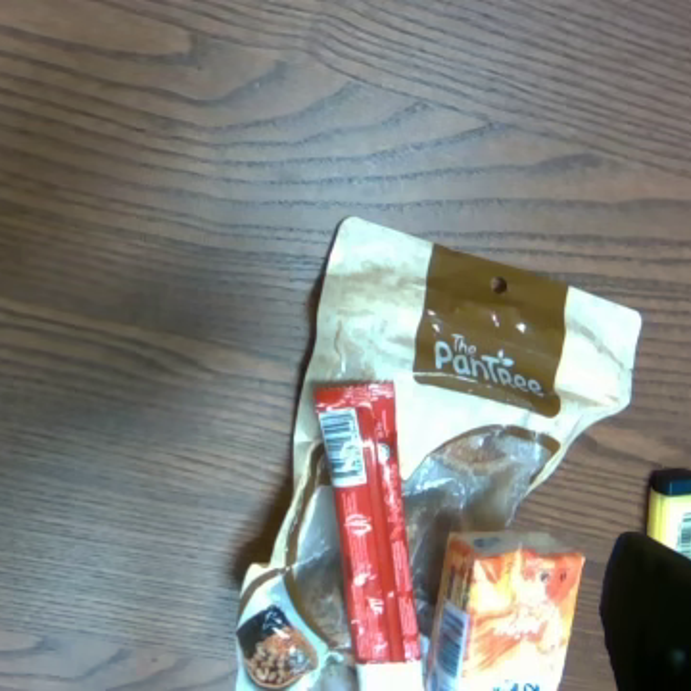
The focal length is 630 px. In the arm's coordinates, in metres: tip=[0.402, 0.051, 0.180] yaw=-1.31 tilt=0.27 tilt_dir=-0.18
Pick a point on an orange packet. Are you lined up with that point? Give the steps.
Orange packet: pixel (509, 592)
Where the gripper would land: (210, 336)
Error right in the picture ≈ 0.117 m
Error up in the picture ≈ -0.094 m
Picture right, in the arm's axes = (cos(yaw), sin(yaw)) = (cos(-1.31), sin(-1.31)) = (0.258, -0.966)
Picture up, in the arm's axes = (-sin(yaw), cos(yaw)) = (0.966, 0.258)
Move = error right × picture right + error up × picture up = 0.117 × (0.258, -0.966) + (-0.094) × (0.966, 0.258) = (-0.061, -0.137) m
Goal = tip + move = (0.402, 0.051) + (-0.061, -0.137) = (0.341, -0.086) m
Length of the move = √((-0.061)² + (-0.137)²) = 0.150 m
Lined up (within 0.02 m)? 0.150 ≥ 0.02, so no
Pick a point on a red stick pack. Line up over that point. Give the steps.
Red stick pack: pixel (356, 405)
Where the gripper would land: (210, 336)
Error right in the picture ≈ 0.060 m
Error up in the picture ≈ -0.025 m
Picture right, in the arm's axes = (cos(yaw), sin(yaw)) = (cos(-1.31), sin(-1.31)) = (0.258, -0.966)
Picture up, in the arm's axes = (-sin(yaw), cos(yaw)) = (0.966, 0.258)
Move = error right × picture right + error up × picture up = 0.060 × (0.258, -0.966) + (-0.025) × (0.966, 0.258) = (-0.009, -0.064) m
Goal = tip + move = (0.402, 0.051) + (-0.009, -0.064) = (0.393, -0.013) m
Length of the move = √((-0.009)² + (-0.064)²) = 0.065 m
Lined up already (within 0.02 m)? 0.065 ≥ 0.02, so no
